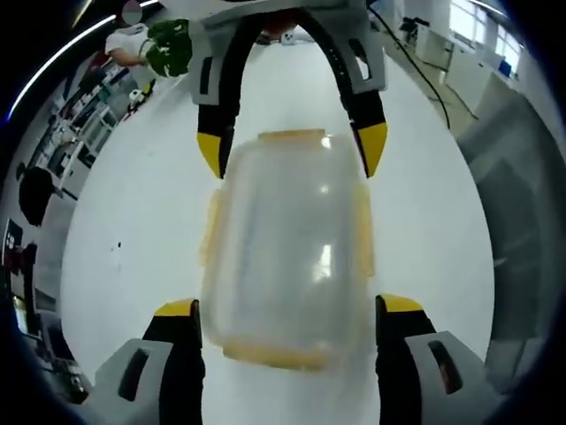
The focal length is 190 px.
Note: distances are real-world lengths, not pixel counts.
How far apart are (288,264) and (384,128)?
0.461 ft

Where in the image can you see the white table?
(133, 220)

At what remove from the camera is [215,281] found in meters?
0.18

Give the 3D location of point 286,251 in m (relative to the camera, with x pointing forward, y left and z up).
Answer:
(0.180, 0.001, -0.036)

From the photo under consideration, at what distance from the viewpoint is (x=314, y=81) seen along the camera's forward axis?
31.7 centimetres

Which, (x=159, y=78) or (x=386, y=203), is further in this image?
(x=159, y=78)

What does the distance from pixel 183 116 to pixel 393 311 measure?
0.50 meters

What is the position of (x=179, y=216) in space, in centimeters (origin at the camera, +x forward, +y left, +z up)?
(23.2, 15.2, -0.5)

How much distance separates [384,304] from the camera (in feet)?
0.28

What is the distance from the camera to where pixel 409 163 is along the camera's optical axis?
0.671 feet

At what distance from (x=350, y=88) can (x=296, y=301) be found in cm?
17.3

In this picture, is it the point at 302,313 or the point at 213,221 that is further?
the point at 213,221

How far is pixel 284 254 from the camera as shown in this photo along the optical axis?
0.586 ft

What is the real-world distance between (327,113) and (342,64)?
0.20 m

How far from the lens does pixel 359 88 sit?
0.287ft

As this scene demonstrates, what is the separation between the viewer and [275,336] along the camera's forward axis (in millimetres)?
150

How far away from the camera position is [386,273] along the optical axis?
0.526 ft

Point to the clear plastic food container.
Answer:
(287, 248)

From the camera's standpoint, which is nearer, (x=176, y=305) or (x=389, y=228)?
(x=176, y=305)
